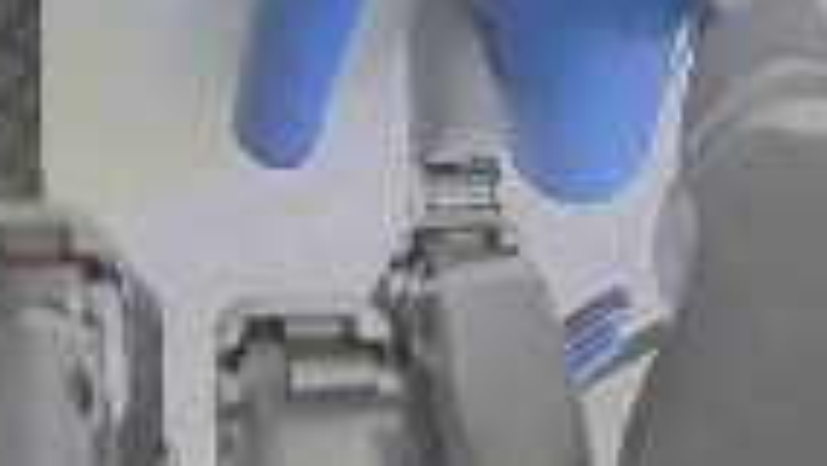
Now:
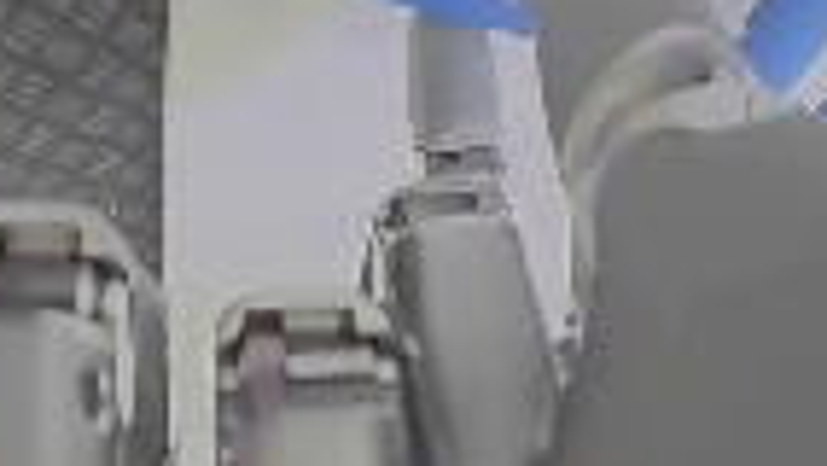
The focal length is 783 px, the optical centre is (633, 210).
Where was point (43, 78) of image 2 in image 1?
out of view
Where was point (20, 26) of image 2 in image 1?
out of view
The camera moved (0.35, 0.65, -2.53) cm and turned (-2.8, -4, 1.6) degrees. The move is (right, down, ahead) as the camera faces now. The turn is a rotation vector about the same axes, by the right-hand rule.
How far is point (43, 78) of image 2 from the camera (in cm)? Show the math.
In image 1: out of view, so can't triangulate
Depth ≈ 11.4 cm
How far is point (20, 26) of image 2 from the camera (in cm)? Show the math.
In image 1: out of view, so can't triangulate
Depth ≈ 10.4 cm
